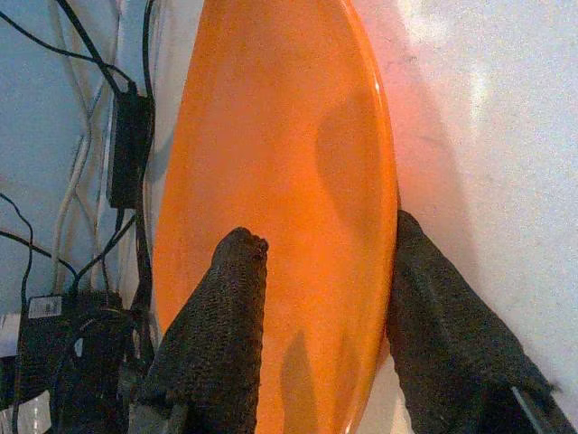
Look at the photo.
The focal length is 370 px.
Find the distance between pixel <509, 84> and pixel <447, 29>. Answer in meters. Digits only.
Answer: 0.025
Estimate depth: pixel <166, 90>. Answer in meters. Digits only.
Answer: 0.345
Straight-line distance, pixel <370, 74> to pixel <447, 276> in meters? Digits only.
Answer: 0.059
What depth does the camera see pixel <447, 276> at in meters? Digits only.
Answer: 0.074
